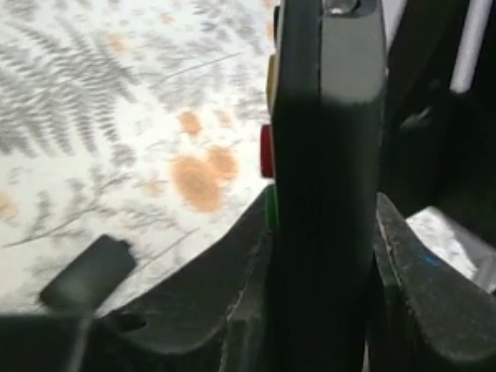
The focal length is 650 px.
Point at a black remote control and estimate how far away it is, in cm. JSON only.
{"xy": [330, 62], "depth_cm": 7.5}
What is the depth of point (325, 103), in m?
0.070
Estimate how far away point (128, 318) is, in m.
0.076
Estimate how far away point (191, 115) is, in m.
0.504
